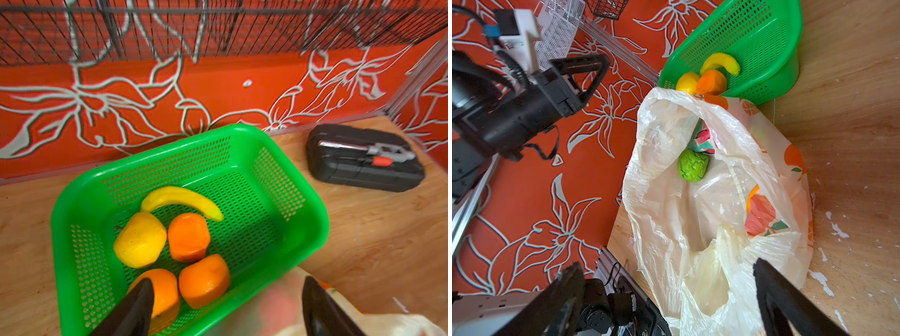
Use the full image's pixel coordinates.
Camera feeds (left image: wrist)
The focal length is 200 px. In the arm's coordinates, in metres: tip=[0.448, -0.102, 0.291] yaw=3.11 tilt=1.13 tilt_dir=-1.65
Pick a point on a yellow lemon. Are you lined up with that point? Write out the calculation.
Yellow lemon: at (139, 239)
Going straight down, the gripper lands at: (210, 320)
Gap right in the image ≈ -0.105 m
Gap up in the image ≈ 0.093 m
Image right, in the arm's axes = (cos(yaw), sin(yaw)) = (cos(3.11), sin(3.11)) = (-1.000, 0.032)
Image up, in the arm's axes = (-sin(yaw), cos(yaw)) = (-0.032, -1.000)
Move = gap right * image right + gap up * image up = -0.105 * (-1.000, 0.032) + 0.093 * (-0.032, -1.000) = (0.102, -0.096) m
New position = tip + move = (0.448, -0.102) + (0.102, -0.096) = (0.550, -0.198) m
Length of the move = sqrt(0.102^2 + (-0.096)^2) = 0.140 m
Lined up (within 0.02 m)? 0.140 >= 0.02, so no
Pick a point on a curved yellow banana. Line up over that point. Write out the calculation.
Curved yellow banana: at (182, 199)
Going straight down, the gripper lands at: (210, 320)
Gap right in the image ≈ -0.056 m
Gap up in the image ≈ 0.181 m
Image right, in the arm's axes = (cos(yaw), sin(yaw)) = (cos(3.11), sin(3.11)) = (-1.000, 0.032)
Image up, in the arm's axes = (-sin(yaw), cos(yaw)) = (-0.032, -1.000)
Move = gap right * image right + gap up * image up = -0.056 * (-1.000, 0.032) + 0.181 * (-0.032, -1.000) = (0.050, -0.183) m
New position = tip + move = (0.448, -0.102) + (0.050, -0.183) = (0.498, -0.285) m
Length of the move = sqrt(0.050^2 + (-0.183)^2) = 0.190 m
Lined up before the move (within 0.02 m)? 0.190 >= 0.02, so no
